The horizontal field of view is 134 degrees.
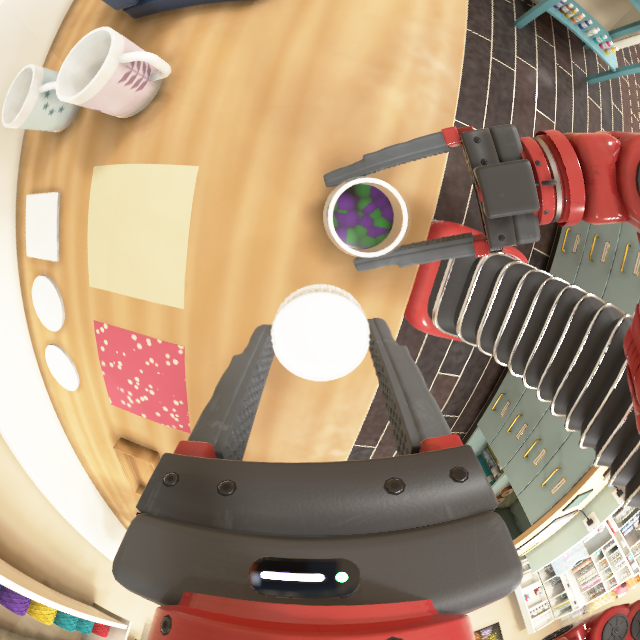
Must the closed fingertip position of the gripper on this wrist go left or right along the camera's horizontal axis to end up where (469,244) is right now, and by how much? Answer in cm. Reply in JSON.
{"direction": "right", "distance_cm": 10.7}

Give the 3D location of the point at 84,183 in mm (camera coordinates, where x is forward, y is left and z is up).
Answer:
(225, 299, 173)

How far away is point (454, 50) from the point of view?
0.17 m

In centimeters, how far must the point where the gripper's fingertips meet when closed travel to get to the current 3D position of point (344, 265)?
12.3

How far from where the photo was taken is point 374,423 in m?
1.47

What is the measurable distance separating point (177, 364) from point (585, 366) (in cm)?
82.5

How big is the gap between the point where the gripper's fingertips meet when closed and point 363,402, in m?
0.20

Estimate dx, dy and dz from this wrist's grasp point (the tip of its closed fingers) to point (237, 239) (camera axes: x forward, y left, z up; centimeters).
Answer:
(9.3, 8.4, 9.0)

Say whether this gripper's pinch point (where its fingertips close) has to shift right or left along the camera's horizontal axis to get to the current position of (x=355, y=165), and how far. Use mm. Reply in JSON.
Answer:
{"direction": "right", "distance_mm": 26}

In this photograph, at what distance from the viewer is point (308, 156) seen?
229 mm

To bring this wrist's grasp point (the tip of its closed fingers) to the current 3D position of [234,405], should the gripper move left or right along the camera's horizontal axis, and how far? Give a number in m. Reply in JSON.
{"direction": "left", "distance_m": 0.032}

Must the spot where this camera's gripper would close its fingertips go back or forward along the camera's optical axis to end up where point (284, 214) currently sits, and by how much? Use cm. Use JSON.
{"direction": "forward", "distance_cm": 8.4}

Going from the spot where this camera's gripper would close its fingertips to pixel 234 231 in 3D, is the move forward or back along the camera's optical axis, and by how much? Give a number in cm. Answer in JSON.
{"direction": "forward", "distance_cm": 9.0}

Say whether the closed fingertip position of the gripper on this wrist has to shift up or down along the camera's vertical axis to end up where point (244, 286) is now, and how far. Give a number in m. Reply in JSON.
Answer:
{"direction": "up", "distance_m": 0.044}

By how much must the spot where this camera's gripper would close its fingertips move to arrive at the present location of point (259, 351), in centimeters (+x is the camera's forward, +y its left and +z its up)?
(-3.4, 3.1, -0.7)

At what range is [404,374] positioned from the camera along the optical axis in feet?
0.34

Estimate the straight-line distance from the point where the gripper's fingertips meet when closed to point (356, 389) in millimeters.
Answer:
184

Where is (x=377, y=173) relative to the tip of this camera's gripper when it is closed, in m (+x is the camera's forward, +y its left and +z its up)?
(0.066, -0.055, 0.150)

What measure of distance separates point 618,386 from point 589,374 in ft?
0.30

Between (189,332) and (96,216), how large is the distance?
19.7cm
